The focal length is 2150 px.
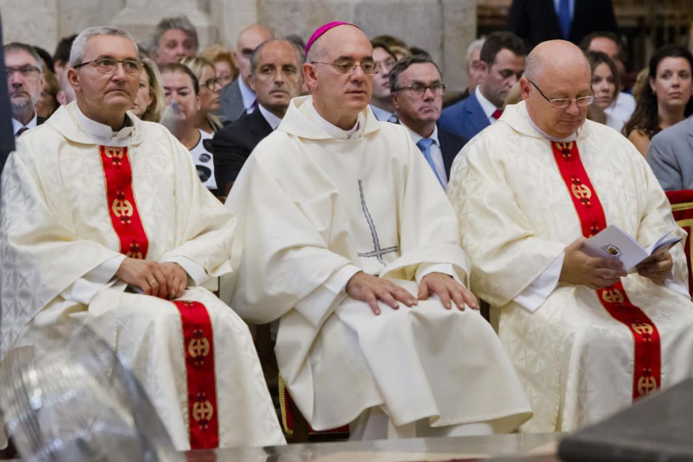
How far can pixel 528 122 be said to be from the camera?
10891 mm

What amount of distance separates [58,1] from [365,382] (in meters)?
10.5

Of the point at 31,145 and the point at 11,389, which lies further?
the point at 31,145

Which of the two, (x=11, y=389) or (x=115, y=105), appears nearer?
(x=11, y=389)

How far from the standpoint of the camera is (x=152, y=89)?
12.2 meters

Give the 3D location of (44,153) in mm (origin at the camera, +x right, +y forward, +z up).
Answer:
(-1349, 9594, 346)

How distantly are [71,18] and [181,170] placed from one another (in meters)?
9.03

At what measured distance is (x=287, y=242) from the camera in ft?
31.3

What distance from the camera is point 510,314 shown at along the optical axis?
1012 centimetres

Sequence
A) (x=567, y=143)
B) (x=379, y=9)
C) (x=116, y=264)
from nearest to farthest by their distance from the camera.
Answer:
(x=116, y=264) < (x=567, y=143) < (x=379, y=9)

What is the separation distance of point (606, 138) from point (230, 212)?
2260mm

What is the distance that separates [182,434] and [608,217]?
301cm

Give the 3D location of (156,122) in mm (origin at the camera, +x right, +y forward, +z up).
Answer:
(-970, 10969, 551)

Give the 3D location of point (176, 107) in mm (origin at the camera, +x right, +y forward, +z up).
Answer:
(-1043, 13195, 756)

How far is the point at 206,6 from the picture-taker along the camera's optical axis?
63.0 feet

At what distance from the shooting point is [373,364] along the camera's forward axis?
8.88 metres

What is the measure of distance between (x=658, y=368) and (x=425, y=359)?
115 cm

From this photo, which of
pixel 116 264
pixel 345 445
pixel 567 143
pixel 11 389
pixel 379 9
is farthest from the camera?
pixel 379 9

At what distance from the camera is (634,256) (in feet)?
30.8

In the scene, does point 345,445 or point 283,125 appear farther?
point 283,125

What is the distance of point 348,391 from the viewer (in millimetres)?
9055

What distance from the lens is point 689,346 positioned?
976cm

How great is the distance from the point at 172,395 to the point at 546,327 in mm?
2028
